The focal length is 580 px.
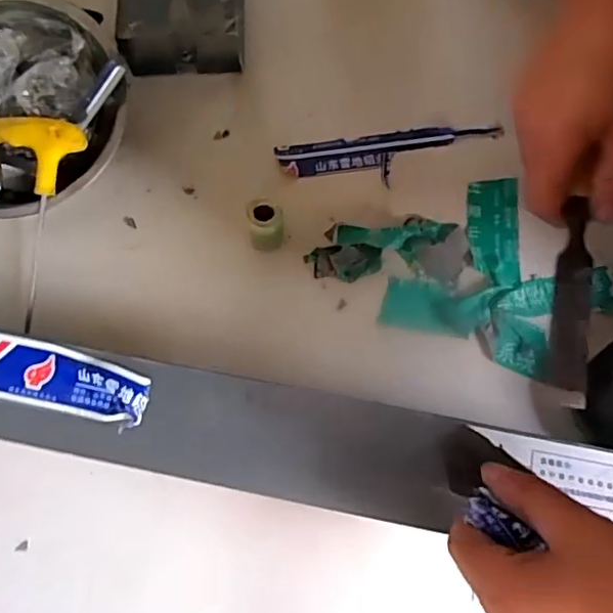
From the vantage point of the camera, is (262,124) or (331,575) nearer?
(331,575)

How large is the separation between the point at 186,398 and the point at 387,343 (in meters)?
0.165

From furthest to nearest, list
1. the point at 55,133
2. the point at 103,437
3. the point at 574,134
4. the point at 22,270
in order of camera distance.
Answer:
the point at 22,270 > the point at 55,133 > the point at 103,437 > the point at 574,134

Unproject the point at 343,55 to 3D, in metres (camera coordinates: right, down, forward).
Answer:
(0.037, -0.251, 0.559)

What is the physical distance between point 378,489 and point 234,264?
202 millimetres

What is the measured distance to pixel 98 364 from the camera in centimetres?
36.4

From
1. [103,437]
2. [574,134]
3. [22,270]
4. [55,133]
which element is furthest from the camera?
[22,270]

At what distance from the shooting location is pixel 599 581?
256mm

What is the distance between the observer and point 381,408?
36.7 centimetres

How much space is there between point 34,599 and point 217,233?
29.1cm

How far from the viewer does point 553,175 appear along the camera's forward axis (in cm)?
32.2

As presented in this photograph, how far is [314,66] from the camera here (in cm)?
56.6

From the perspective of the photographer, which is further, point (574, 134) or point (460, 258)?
point (460, 258)

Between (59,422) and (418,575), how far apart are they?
0.278 meters

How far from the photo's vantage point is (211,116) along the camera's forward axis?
1.616 ft

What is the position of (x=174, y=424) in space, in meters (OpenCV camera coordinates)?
(-0.081, 0.071, 0.358)

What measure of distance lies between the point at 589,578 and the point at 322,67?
1.571 feet

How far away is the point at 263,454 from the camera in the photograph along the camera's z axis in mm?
360

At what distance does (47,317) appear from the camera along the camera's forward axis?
44.7cm

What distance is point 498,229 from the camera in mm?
478

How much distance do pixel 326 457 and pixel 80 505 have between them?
0.200m

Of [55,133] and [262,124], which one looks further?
[262,124]

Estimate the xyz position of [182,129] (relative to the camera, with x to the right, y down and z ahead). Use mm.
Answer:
(-108, -155, 490)
